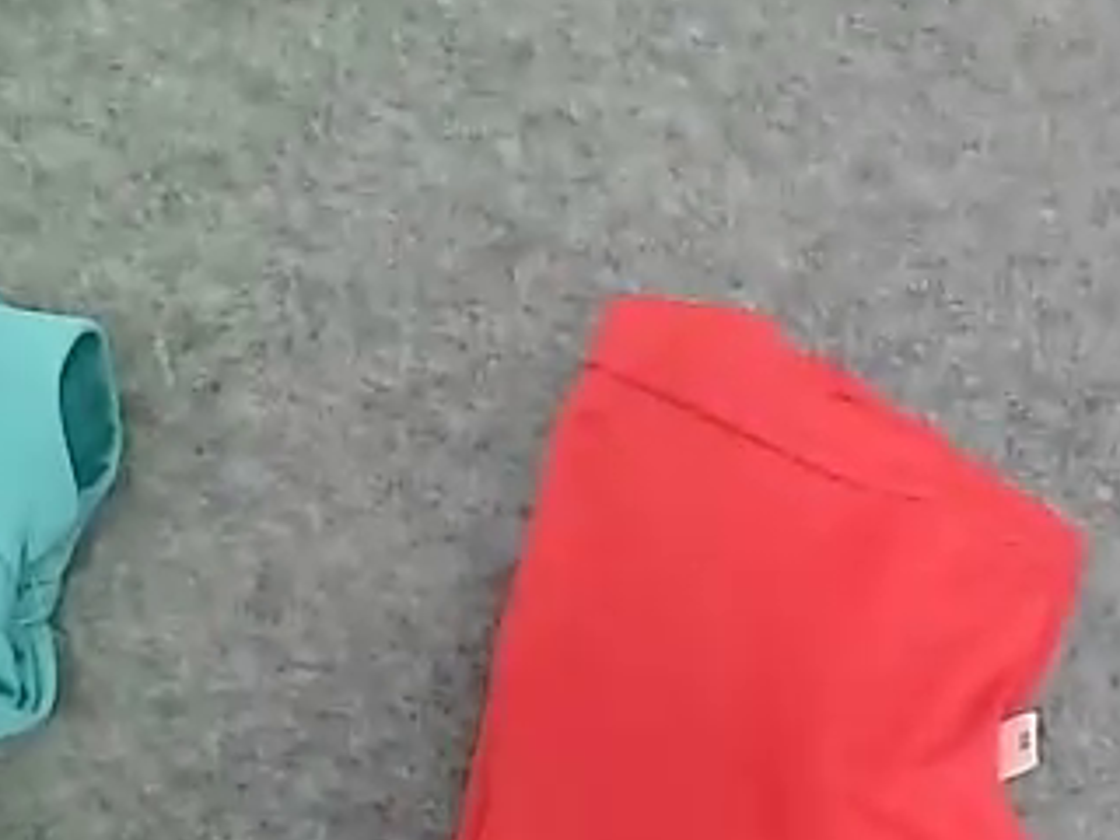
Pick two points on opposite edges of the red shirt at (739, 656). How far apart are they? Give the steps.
Physical size ≈ 12.5 cm
Opposite edges: (501, 618), (1029, 703)
Size in the image = √((1029 - 501)² + (703 - 618)²) = 535 px
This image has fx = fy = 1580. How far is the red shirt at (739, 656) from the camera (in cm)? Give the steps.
Depth = focal length · physical size / size in the image = 1580 · 12.5 / 535 = 36.9 cm
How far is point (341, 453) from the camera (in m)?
0.37
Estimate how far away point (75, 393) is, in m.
0.32
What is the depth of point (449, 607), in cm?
36.6
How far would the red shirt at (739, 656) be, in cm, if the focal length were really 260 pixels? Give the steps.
Depth = focal length · physical size / size in the image = 260 · 12.5 / 535 = 6.1 cm
